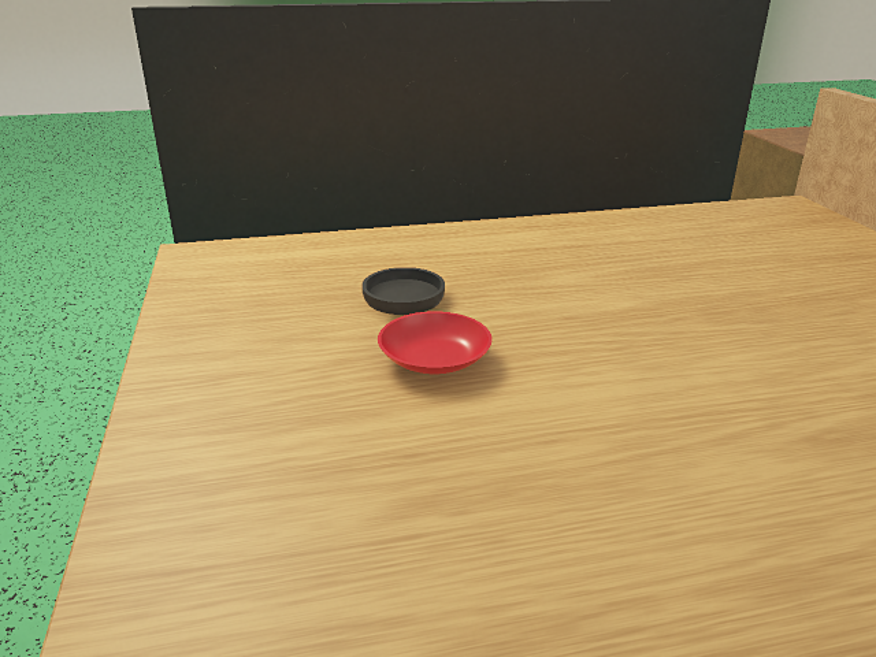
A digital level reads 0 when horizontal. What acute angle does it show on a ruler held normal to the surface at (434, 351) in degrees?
About 90°.

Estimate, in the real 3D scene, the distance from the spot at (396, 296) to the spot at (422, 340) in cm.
About 9 cm.

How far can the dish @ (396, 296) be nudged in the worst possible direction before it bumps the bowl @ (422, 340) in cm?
About 3 cm.

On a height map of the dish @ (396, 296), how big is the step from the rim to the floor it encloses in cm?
About 1 cm.

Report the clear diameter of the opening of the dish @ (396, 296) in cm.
About 8 cm.

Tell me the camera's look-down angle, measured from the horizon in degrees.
About 28°.

